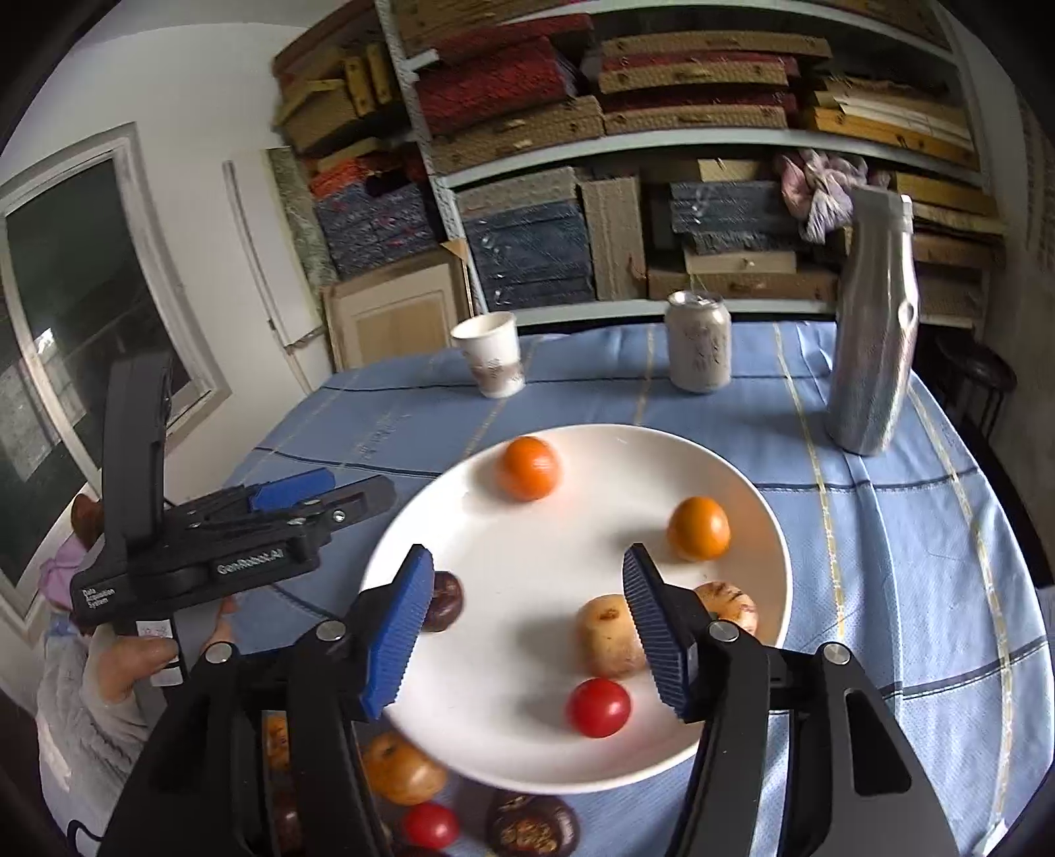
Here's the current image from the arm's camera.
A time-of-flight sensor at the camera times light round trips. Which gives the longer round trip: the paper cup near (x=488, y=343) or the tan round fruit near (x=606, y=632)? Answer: the paper cup
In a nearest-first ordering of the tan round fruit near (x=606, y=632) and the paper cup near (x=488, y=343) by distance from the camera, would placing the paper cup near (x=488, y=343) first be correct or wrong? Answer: wrong
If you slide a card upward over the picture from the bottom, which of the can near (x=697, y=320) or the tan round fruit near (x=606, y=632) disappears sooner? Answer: the tan round fruit
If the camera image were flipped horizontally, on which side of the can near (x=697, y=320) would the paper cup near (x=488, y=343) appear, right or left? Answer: right
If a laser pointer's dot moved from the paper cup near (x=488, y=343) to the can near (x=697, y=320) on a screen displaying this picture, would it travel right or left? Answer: right
